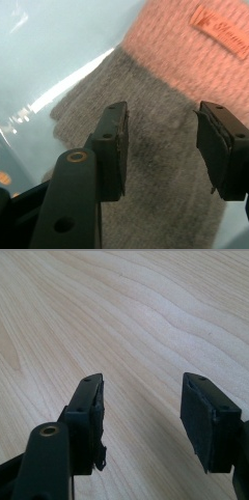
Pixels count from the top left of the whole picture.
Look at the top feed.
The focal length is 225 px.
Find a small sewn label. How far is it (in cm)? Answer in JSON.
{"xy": [223, 31], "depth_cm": 13.9}
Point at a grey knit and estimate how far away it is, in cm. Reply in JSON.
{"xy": [157, 171], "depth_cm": 13.7}
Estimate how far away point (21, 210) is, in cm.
6.5
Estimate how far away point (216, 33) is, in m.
0.139
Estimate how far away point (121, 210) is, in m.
0.141
